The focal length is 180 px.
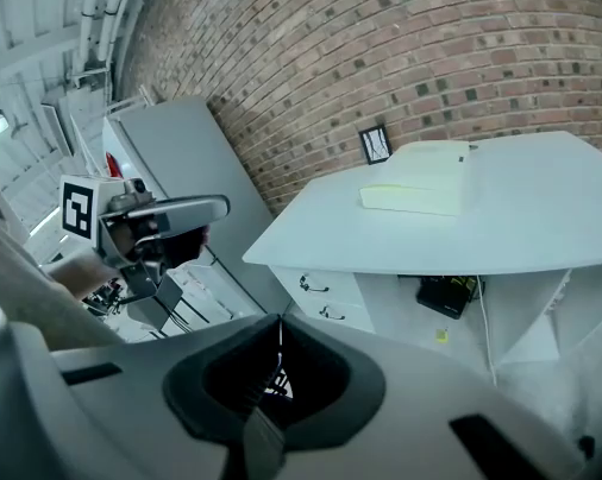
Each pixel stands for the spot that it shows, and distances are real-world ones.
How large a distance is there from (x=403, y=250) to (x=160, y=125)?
1071mm

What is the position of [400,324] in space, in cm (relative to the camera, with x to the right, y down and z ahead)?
(53.3, 45.5, 86.3)

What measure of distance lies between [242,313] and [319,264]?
1.06 metres

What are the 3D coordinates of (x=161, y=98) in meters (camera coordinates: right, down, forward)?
(-1.091, -1.126, 0.928)

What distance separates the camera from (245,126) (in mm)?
889

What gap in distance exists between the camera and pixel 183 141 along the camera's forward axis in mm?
715

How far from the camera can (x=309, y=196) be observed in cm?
76.7

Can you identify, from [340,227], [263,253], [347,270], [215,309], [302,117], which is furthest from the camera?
[215,309]

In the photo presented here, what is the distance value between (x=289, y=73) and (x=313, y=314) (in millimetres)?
1096

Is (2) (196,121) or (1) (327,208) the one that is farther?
(2) (196,121)

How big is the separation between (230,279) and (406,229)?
0.86 m

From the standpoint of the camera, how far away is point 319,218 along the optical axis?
58.2 centimetres

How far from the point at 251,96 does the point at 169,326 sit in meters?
2.17

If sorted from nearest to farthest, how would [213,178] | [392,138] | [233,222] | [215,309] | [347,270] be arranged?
[347,270] → [392,138] → [213,178] → [233,222] → [215,309]

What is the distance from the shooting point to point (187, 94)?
845mm

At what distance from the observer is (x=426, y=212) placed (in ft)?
1.19

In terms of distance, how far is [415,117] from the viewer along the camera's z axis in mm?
552

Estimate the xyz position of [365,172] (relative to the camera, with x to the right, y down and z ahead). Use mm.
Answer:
(273, -276, 702)

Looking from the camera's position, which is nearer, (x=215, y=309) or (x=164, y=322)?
(x=164, y=322)

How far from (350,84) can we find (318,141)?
29.7 cm

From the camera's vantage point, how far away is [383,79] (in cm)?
50.5

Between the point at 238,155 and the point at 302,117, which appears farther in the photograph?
the point at 238,155

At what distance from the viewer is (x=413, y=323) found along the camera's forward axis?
83.1 centimetres
